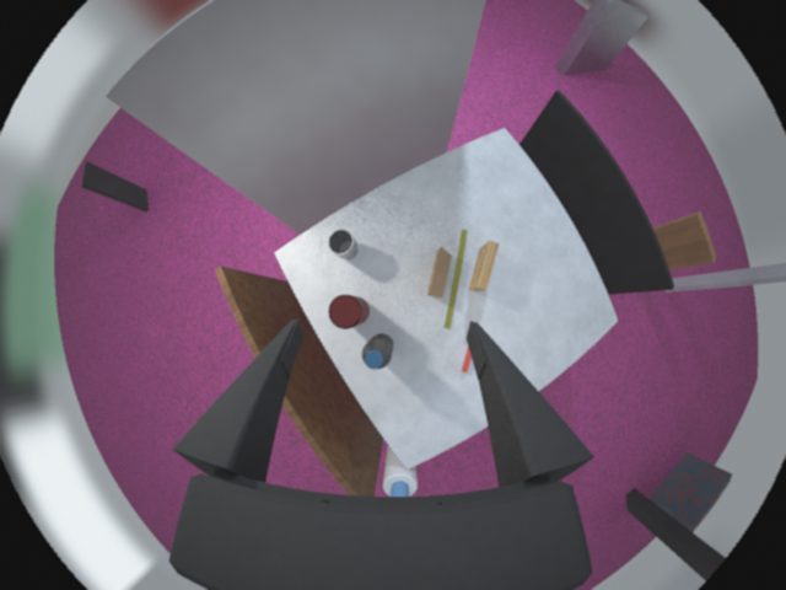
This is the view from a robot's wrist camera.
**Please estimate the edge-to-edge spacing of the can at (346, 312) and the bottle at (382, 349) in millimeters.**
38 mm.

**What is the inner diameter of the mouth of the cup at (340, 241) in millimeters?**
51 mm.

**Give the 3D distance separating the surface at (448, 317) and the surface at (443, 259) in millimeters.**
132 mm.

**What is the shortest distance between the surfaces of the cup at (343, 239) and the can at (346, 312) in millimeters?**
83 mm.

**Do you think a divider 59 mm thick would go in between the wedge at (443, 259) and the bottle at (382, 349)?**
Yep.

